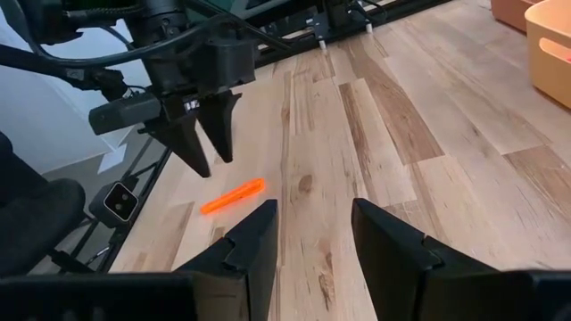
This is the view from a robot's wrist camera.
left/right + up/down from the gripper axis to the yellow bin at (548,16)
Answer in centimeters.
right: 26.7, up: 9.2

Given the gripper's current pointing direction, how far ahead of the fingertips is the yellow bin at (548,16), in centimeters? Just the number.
24.9

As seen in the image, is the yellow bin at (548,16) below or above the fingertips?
above

